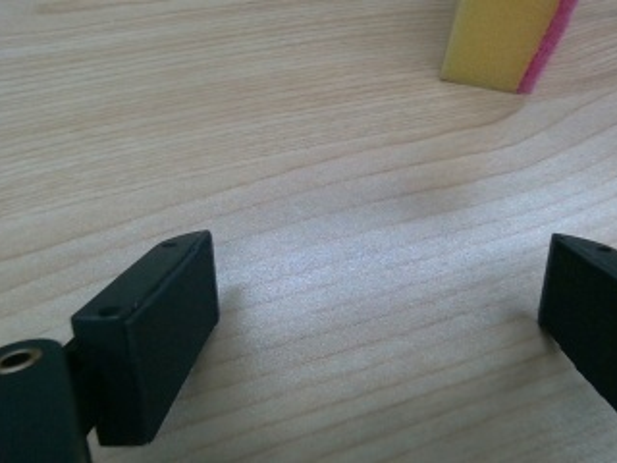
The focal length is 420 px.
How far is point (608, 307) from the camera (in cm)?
7.2
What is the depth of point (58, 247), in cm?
11.2
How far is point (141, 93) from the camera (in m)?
0.137
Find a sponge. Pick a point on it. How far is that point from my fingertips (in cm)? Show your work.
Where the fingertips would meet: at (375, 259), depth ≈ 11.4 cm
Sponge: at (508, 39), depth ≈ 12.4 cm
Forward = object depth - fingertip depth = 12.4 - 11.4 = 1.0 cm
Right of the fingertips ≈ 4.1 cm
Down from the fingertips ≈ -6.5 cm
Total distance = sqrt(forward^2 + right^2 + down^2) = sqrt(1.0^2 + 4.1^2 + (-6.5)^2) = 7.7 cm
